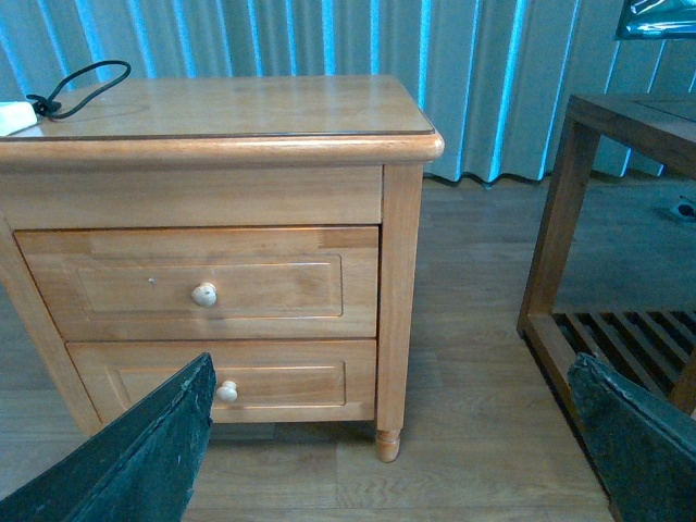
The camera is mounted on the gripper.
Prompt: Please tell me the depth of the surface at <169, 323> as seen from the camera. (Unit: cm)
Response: approximately 50.1 cm

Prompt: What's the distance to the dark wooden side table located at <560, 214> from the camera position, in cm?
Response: approximately 75.9 cm

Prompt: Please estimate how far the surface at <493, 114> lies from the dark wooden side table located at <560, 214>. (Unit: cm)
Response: approximately 90.1 cm

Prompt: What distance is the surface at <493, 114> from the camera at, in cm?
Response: approximately 152.9 cm

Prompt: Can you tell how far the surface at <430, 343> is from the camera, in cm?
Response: approximately 89.3 cm

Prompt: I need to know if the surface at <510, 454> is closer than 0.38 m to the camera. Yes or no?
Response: no

